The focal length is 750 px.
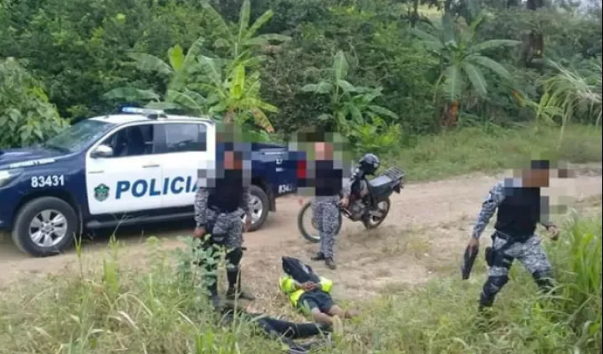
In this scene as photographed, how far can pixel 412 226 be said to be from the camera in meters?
8.94

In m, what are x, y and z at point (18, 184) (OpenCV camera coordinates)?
(-2.67, 0.08, 7.11)

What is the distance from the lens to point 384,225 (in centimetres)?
894

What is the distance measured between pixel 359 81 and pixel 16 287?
8.02 m

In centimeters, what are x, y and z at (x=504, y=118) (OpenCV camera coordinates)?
(224, -64, 833)

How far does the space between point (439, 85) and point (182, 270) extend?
841 centimetres

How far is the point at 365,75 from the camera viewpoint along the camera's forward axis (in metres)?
12.7

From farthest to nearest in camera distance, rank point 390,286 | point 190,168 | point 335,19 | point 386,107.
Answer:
point 335,19 > point 386,107 > point 190,168 > point 390,286

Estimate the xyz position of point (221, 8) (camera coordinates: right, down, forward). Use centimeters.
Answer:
(-173, -364, 1625)

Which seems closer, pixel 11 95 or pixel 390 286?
pixel 390 286

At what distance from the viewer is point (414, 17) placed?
16.4 meters

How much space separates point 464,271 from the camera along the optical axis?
530 cm

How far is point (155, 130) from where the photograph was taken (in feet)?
26.1

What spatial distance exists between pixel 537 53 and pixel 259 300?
6371 mm

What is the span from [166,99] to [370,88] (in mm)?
3192

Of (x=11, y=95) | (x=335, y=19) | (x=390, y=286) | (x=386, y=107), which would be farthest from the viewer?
(x=335, y=19)

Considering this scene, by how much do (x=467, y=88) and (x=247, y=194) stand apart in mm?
7255

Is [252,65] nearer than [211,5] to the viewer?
Yes

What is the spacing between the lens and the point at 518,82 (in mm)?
9292

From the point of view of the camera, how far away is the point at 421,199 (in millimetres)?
10306

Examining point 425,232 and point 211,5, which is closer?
point 425,232

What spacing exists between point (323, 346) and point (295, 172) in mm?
3742

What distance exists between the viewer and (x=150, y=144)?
7.91m
